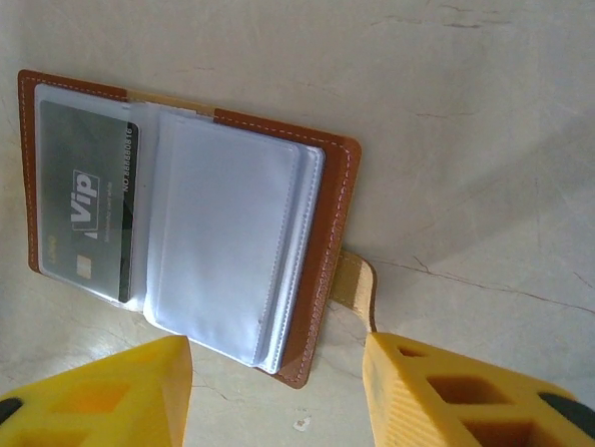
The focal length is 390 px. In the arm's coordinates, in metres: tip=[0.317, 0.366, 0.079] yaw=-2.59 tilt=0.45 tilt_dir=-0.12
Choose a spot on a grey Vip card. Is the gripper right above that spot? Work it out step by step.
Grey Vip card: at (88, 150)
Going straight down, the gripper lands at: (329, 275)
Offset right in the image ≈ -0.105 m
Offset up in the image ≈ 0.046 m
Image right, in the arm's axes = (cos(yaw), sin(yaw)) = (cos(-2.59), sin(-2.59)) = (-0.852, -0.524)
Image up, in the arm's axes = (-sin(yaw), cos(yaw)) = (0.524, -0.852)
Move = offset right × image right + offset up × image up = -0.105 × (-0.852, -0.524) + 0.046 × (0.524, -0.852) = (0.114, 0.016) m
New position = tip + move = (0.317, 0.366) + (0.114, 0.016) = (0.431, 0.382) m
Distance to move = √(0.114² + 0.016²) = 0.115 m
Lined up (within 0.02 m)? 0.115 ≥ 0.02, so no
